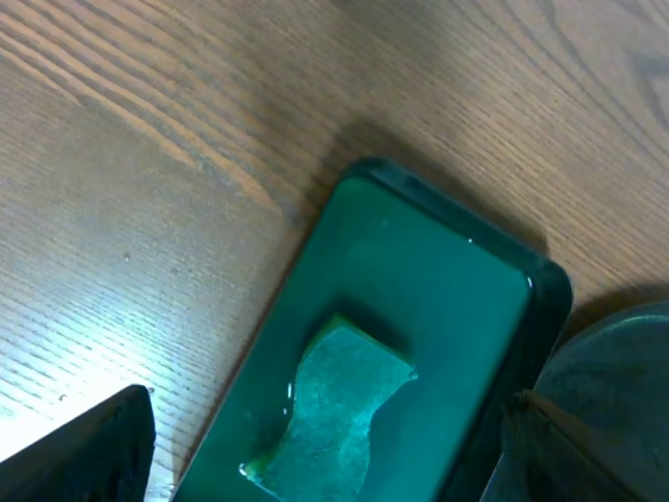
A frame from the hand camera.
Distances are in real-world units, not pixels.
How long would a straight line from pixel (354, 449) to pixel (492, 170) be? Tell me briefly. ~22.0 cm
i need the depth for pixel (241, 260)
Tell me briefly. Maybe 29.5 cm.
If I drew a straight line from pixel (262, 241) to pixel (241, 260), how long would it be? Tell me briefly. Approximately 1.8 cm.
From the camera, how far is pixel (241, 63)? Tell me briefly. Around 29.0 cm.
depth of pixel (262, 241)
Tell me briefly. Pixel (262, 241) sits about 29.8 cm away.
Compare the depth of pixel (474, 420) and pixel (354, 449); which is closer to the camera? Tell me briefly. Pixel (354, 449) is the nearer one.
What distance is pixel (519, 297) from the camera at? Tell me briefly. Around 34.5 cm.
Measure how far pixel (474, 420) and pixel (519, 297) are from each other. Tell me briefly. I get 9.8 cm.
